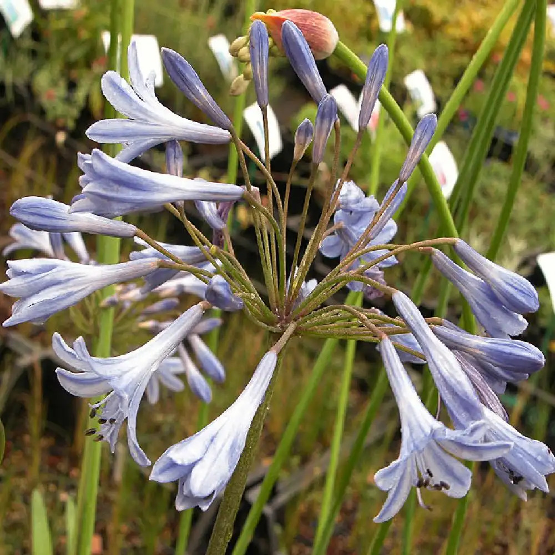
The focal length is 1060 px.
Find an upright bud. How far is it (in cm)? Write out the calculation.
Location: (260, 61)
Edge pixels: (257, 21), (262, 106)
Span in the image = sqrt((262 - 257)^2 + (106 - 21)^2) = 85 px
True span: about 2.4 cm
Distance from the camera = focal length * true span / span in the image = 1060 * 2.4 / 85 = 29.9 cm
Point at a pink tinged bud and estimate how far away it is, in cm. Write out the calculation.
Location: (308, 27)
Edge pixels: (253, 14), (338, 40)
Span in the image = sqrt((338 - 253)^2 + (40 - 14)^2) = 89 px
True span: about 2.6 cm
Distance from the camera = focal length * true span / span in the image = 1060 * 2.6 / 89 = 31.0 cm
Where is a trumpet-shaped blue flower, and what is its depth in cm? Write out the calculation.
Location: (427, 445)
Edge pixels: (387, 337), (445, 494)
Span in the image = sqrt((445 - 387)^2 + (494 - 337)^2) = 167 px
True span: about 4.3 cm
Distance from the camera = focal length * true span / span in the image = 1060 * 4.3 / 167 = 27.3 cm
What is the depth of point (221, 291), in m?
0.298
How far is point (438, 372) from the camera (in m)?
0.277
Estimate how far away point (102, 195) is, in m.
0.275
